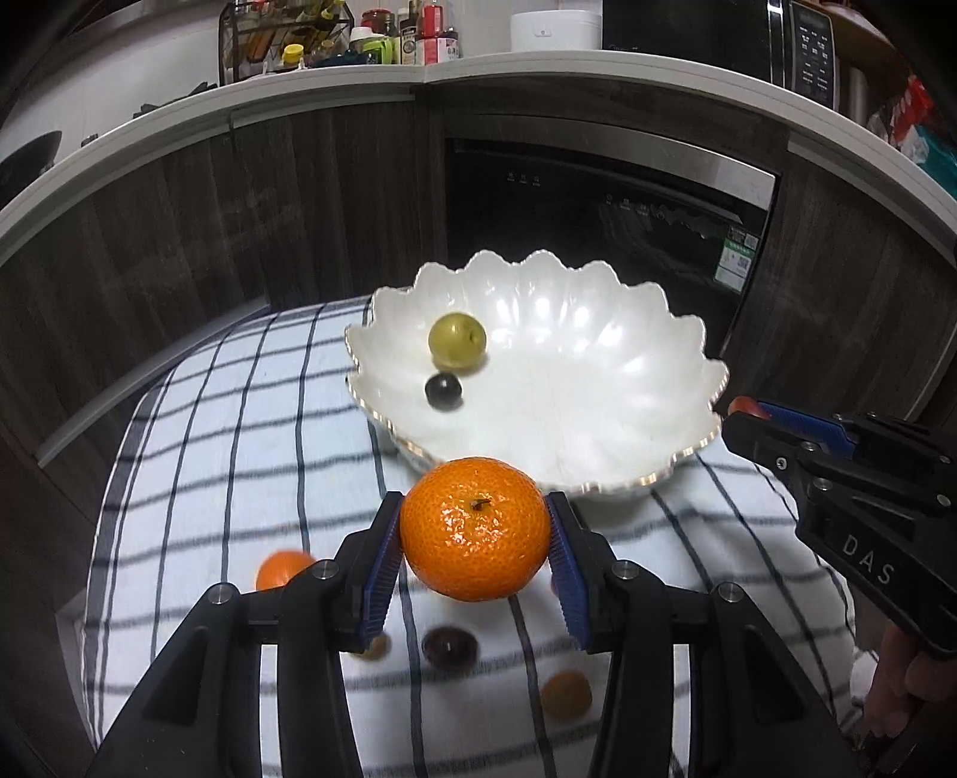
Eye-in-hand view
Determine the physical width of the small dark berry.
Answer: About 1.1 inches
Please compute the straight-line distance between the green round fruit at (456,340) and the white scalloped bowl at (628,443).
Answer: About 6.2 inches
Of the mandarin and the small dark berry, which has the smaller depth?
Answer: The mandarin
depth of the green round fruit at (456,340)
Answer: About 11.5 inches
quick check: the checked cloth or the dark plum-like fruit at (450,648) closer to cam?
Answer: The dark plum-like fruit
